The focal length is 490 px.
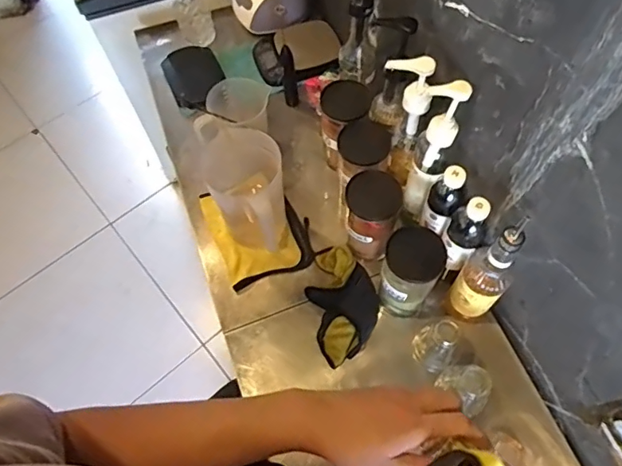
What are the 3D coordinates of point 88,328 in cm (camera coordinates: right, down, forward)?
(-76.4, 32.4, 174.9)

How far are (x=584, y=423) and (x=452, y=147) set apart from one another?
1.472ft

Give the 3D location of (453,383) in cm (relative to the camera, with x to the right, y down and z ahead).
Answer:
(21.4, 22.4, 74.9)

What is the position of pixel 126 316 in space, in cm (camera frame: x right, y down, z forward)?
(-64.4, 28.7, 176.7)

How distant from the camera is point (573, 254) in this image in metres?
0.603

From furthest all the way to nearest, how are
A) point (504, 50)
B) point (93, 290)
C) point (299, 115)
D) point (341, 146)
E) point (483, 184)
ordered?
point (93, 290)
point (299, 115)
point (341, 146)
point (483, 184)
point (504, 50)

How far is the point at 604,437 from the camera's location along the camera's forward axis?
2.249 feet

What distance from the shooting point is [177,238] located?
1.885 metres

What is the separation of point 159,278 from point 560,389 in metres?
1.487

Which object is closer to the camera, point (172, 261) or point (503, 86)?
point (503, 86)

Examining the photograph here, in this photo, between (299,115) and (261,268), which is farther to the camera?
(299,115)

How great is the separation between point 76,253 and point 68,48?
36.48 inches

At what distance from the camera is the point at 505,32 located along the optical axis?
57.0 centimetres

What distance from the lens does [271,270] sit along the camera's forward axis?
92.5cm

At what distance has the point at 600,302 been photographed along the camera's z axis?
1.927 ft

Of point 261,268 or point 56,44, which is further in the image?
point 56,44

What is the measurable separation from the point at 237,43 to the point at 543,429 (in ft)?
3.334

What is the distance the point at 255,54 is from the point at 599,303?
0.889 m

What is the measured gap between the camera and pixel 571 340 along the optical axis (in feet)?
2.230

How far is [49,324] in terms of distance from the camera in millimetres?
1726

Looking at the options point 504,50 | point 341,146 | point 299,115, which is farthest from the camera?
point 299,115

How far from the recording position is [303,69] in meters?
1.081

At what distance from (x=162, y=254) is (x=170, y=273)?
0.080 m
